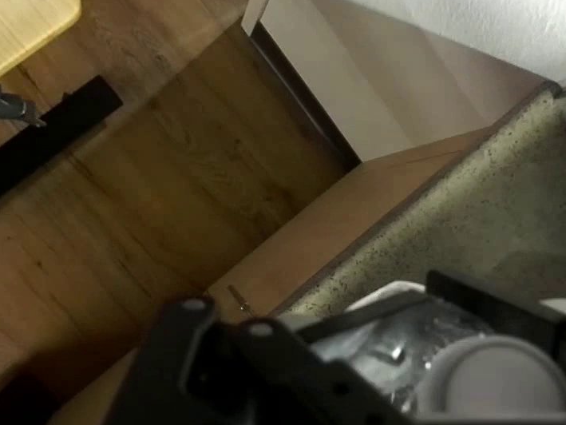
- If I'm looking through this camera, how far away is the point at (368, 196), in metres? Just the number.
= 0.832
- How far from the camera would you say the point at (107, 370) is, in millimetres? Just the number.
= 1244
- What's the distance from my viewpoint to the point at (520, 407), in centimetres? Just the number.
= 10.1
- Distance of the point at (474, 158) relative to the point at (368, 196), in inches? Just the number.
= 9.4
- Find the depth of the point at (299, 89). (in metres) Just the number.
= 1.373
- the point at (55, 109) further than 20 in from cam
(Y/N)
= Y
